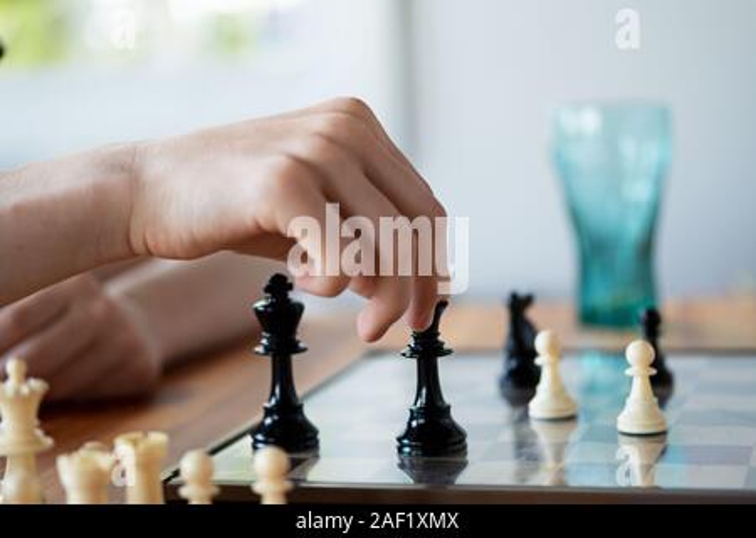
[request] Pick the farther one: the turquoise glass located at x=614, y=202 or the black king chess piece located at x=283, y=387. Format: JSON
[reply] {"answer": "turquoise glass"}
